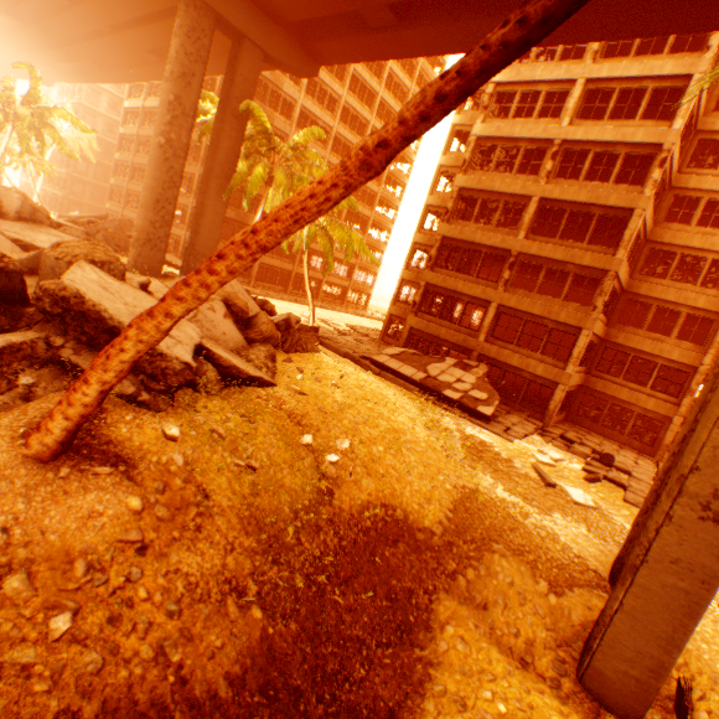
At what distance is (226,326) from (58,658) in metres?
9.07

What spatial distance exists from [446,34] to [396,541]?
20.7 m

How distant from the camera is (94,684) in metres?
4.15

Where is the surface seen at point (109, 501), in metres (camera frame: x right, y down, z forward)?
(-3.50, 1.99, 5.52)

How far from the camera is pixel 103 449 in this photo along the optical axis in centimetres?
595

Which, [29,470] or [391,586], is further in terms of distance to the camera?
[391,586]

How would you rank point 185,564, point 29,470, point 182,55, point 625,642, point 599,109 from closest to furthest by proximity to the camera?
point 29,470 → point 185,564 → point 625,642 → point 182,55 → point 599,109

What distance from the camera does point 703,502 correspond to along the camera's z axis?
278 inches

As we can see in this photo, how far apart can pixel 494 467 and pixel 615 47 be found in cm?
2445

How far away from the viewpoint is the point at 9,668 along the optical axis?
3.76m

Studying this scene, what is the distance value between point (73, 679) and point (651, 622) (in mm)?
9135

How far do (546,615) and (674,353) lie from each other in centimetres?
1908

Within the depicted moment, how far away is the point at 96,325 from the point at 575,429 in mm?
23916

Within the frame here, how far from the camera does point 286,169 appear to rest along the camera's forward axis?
857 inches

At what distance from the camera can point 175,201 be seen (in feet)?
67.9

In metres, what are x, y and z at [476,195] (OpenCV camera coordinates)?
(7.02, -9.88, 23.91)

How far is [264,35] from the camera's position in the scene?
2081 cm

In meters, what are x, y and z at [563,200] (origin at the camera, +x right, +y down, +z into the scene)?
(10.67, -8.36, 20.91)

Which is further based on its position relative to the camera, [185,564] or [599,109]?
[599,109]

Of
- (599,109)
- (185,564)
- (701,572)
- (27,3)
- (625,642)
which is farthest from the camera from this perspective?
(27,3)

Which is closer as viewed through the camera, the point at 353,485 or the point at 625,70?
the point at 353,485

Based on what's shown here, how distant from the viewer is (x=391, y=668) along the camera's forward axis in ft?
23.9

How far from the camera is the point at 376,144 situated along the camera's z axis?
3465 mm
